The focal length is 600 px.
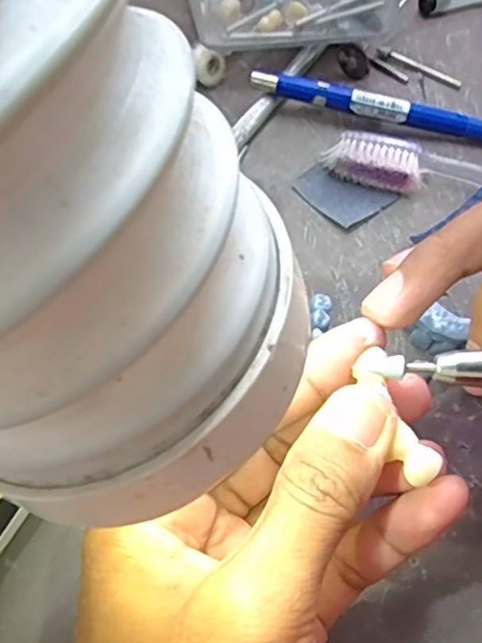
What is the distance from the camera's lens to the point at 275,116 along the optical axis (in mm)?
285

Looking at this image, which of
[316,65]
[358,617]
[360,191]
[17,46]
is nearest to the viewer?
[17,46]

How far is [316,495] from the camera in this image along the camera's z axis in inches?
4.89

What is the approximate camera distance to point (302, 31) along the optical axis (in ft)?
0.928

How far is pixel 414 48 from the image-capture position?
313 millimetres

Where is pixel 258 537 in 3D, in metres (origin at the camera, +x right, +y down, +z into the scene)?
(0.004, 0.045, 0.118)

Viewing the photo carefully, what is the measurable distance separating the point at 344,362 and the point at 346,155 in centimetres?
13.5

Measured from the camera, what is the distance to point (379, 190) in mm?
265

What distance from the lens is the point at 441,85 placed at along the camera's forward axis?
0.991ft

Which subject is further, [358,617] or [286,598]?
[358,617]

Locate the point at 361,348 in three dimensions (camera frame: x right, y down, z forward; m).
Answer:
(0.030, 0.007, 0.150)

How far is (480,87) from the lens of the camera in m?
0.302

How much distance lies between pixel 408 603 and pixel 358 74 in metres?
0.231

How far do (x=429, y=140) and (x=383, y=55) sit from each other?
5.2 cm

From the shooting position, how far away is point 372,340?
5.99 inches

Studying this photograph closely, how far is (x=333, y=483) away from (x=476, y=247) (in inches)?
2.74

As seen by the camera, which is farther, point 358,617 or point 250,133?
point 250,133

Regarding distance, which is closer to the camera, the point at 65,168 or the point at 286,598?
the point at 65,168

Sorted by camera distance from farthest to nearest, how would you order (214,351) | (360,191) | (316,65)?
(316,65) > (360,191) > (214,351)

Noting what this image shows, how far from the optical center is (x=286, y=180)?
268mm

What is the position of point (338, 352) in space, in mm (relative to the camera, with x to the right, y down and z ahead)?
(24, 8, 149)

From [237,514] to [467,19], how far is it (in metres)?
0.279

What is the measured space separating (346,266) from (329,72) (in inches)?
4.25
